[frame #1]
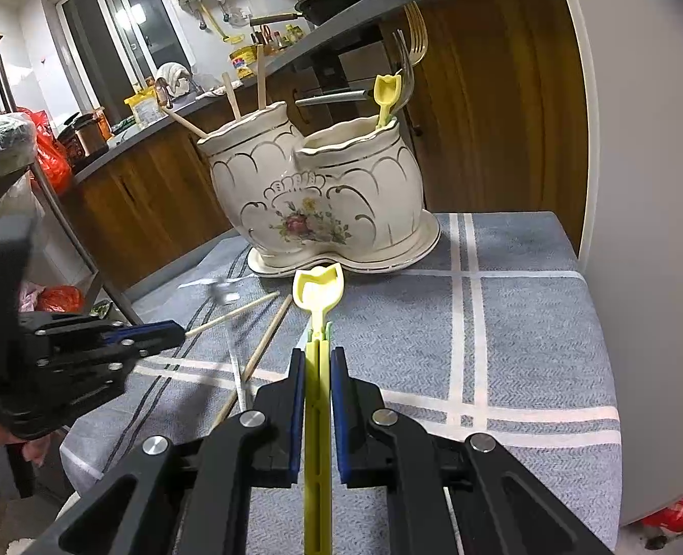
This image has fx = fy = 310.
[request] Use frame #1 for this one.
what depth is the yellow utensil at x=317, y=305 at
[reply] 14.2 centimetres.
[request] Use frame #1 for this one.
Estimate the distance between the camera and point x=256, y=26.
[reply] 141.1 centimetres.
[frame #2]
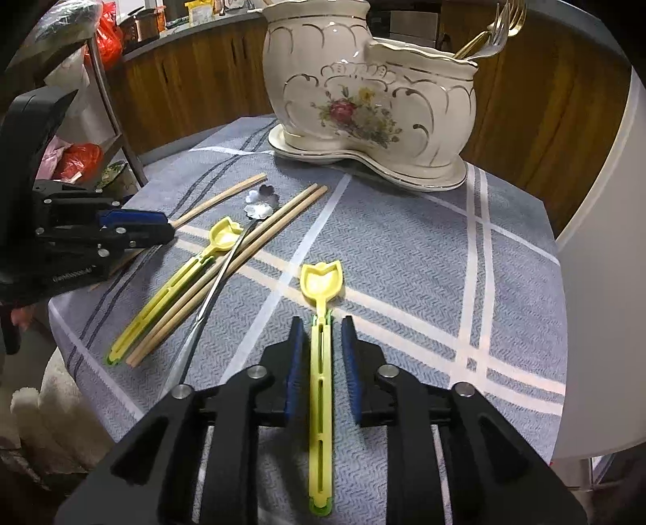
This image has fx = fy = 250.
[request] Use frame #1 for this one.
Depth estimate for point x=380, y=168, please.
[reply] 20.0 centimetres.
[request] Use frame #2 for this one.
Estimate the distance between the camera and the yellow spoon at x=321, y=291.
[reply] 14.1 centimetres.
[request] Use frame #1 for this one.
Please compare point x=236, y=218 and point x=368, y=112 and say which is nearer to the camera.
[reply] Point x=236, y=218.
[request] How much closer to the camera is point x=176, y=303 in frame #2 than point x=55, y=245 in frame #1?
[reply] 73.2 centimetres.
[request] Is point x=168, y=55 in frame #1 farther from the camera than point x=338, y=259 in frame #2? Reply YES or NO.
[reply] YES.
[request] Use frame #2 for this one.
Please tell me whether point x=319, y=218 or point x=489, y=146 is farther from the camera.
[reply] Point x=489, y=146.
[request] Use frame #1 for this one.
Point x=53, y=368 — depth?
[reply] 11.3 centimetres.
